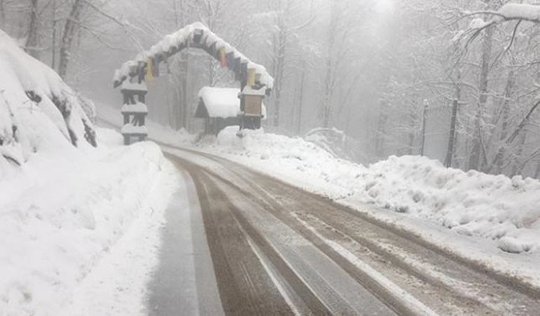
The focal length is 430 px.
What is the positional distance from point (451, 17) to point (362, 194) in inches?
208

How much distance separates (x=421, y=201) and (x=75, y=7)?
17978mm

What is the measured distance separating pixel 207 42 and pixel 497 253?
68.3 ft

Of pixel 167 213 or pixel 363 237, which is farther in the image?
pixel 167 213

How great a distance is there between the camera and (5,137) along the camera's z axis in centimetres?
898

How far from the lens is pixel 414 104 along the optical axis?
33.1m

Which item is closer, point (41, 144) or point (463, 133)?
point (41, 144)

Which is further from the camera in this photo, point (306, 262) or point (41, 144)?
point (41, 144)

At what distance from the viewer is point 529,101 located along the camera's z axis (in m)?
18.1

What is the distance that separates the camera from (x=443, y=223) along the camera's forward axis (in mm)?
8203

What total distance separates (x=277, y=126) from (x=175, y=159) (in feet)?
69.0

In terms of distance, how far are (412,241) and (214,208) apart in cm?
441

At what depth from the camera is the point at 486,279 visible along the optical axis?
5.53 meters

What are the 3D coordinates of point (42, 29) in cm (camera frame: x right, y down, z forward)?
(-1586, -897, 2991)

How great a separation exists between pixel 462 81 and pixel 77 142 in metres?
17.7

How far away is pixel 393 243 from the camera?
6973mm

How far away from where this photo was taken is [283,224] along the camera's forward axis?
818 cm

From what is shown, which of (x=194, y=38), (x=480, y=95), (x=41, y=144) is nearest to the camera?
(x=41, y=144)

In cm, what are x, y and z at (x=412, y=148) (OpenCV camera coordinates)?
(1160, -77, 3506)

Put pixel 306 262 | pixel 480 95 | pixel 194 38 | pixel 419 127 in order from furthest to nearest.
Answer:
pixel 419 127 → pixel 194 38 → pixel 480 95 → pixel 306 262

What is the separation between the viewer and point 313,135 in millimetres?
30016

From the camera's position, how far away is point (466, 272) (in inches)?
227

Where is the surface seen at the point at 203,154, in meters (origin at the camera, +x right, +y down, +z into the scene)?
(-3.78, -0.22, 24.48)
